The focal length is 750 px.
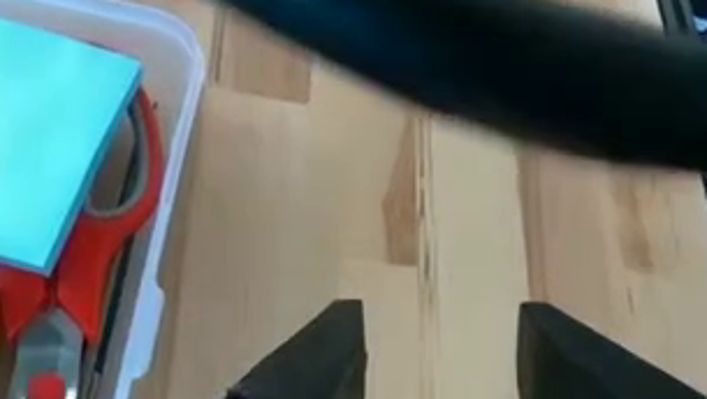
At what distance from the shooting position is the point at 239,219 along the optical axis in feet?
0.843

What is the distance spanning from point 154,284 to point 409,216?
0.106 metres

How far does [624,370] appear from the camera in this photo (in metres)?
0.080

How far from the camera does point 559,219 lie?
0.963 ft

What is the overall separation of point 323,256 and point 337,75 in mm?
81

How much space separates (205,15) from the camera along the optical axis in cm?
29.8

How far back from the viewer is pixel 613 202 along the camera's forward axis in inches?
12.01

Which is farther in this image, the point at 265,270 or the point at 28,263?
the point at 265,270

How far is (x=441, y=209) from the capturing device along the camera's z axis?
0.281 meters

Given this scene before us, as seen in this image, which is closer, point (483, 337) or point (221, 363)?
point (221, 363)

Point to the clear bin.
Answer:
[154, 237]

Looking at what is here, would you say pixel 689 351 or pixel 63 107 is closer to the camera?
pixel 63 107

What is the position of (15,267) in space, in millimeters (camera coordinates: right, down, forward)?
(-91, 18, 205)

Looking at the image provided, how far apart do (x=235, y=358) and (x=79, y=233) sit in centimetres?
5.9

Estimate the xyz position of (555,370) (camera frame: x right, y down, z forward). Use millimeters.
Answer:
(24, 20, 87)

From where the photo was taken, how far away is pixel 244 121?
27.8 centimetres

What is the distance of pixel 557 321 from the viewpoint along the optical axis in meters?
0.097

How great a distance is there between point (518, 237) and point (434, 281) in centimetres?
4.2
